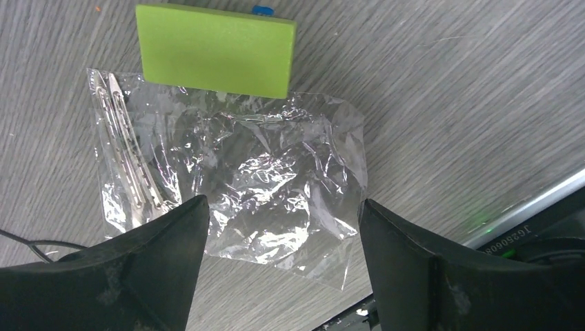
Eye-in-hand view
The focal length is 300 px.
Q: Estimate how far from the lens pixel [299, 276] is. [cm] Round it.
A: Maybe 19 cm.
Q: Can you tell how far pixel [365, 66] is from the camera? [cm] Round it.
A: It's 12 cm away.
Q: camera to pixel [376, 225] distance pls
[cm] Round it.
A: 12 cm.
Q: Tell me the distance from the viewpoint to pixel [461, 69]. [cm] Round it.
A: Pixel [461, 69] sits about 12 cm away.
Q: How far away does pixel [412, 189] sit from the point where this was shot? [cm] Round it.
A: I'd say 15 cm.
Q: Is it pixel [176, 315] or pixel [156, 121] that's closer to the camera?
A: Pixel [176, 315], I think.
